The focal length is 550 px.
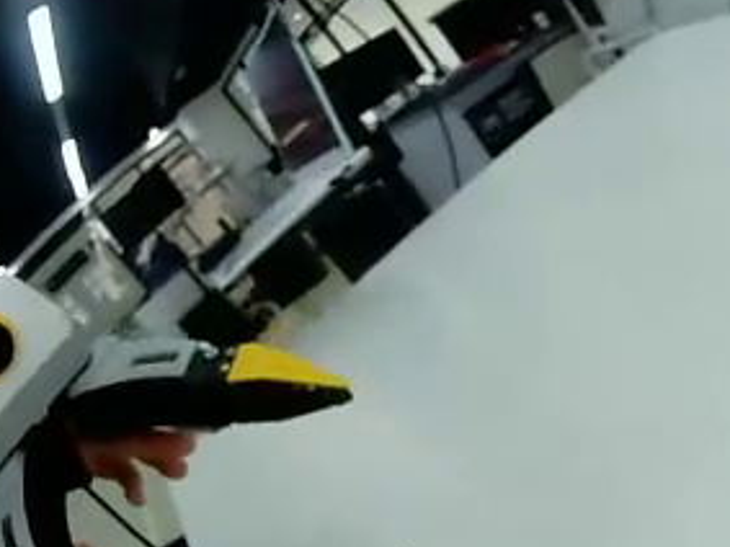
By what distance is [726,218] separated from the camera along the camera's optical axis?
30.4cm

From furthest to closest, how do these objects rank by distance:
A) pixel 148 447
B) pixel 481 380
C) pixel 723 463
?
1. pixel 481 380
2. pixel 148 447
3. pixel 723 463

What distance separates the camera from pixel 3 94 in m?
2.831

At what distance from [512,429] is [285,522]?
0.537 feet

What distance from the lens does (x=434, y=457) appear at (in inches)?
11.49

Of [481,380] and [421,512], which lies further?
[481,380]

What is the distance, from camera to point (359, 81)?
2591 mm

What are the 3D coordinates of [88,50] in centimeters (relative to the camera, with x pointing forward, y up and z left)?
(321.3, 161.2, 188.8)

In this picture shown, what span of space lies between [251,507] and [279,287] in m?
2.980

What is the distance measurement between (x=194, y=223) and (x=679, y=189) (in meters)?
3.867

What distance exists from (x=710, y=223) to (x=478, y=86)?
1881mm

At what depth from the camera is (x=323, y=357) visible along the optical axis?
525 millimetres

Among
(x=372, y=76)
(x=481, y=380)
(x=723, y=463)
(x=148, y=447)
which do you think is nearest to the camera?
(x=723, y=463)

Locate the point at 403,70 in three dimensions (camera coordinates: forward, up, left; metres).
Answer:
(2.651, 1.041, -0.181)

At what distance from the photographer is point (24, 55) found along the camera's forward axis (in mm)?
2701

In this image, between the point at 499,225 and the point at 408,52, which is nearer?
the point at 499,225

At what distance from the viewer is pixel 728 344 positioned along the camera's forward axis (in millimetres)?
220

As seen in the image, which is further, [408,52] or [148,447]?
[408,52]

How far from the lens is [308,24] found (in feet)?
13.330

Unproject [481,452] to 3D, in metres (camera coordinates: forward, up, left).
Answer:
(0.271, -0.094, -0.061)

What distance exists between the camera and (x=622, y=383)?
0.809ft

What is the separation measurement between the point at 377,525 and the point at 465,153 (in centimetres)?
193.2

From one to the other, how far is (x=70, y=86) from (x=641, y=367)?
162.95 inches
